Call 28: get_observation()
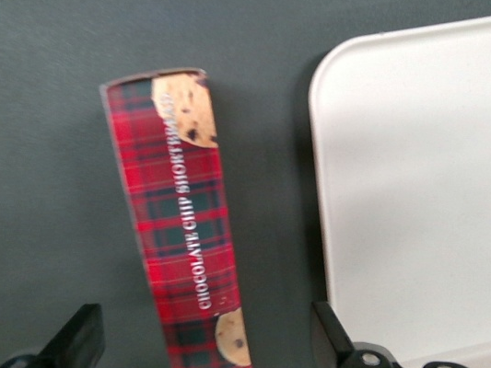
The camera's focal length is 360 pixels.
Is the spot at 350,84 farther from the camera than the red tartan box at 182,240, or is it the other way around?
the spot at 350,84
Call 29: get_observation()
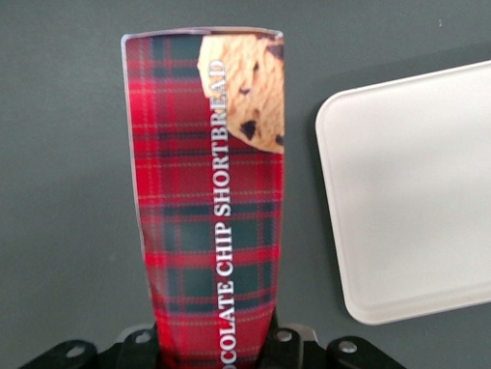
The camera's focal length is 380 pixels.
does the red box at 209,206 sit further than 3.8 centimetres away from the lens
yes
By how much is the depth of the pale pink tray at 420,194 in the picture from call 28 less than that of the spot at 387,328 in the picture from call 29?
17.6 centimetres
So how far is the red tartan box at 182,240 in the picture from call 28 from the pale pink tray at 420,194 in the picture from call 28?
18.7 centimetres
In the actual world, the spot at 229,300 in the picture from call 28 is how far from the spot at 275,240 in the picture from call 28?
9.7 centimetres
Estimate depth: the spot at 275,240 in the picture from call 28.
25.0 centimetres
